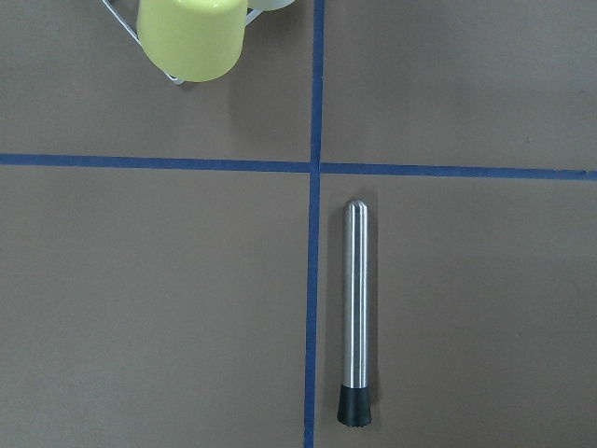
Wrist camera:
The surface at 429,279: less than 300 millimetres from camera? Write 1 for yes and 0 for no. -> 0
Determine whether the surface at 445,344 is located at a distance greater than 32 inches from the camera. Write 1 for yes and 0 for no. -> 0
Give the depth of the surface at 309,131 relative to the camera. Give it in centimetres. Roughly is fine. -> 41 centimetres
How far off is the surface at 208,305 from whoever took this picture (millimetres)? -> 409 millimetres
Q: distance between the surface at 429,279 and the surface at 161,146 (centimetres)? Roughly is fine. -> 28 centimetres
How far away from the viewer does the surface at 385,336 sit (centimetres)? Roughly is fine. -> 42 centimetres
